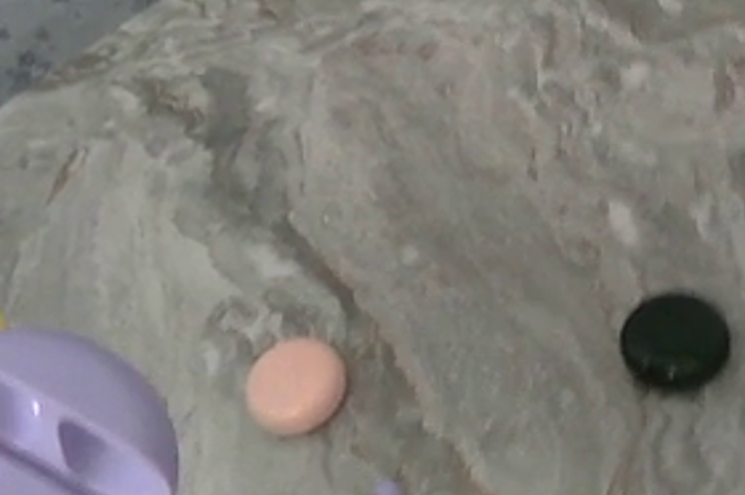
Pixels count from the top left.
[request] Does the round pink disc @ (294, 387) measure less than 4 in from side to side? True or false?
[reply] True.
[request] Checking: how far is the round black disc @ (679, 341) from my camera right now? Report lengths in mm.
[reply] It's about 459 mm away.
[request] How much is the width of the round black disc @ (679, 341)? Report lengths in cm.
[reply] Around 4.8 cm, I'd say.
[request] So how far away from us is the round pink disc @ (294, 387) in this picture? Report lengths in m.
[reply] Maybe 0.492 m.
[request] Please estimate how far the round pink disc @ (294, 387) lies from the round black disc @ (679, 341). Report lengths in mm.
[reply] I'd say 182 mm.
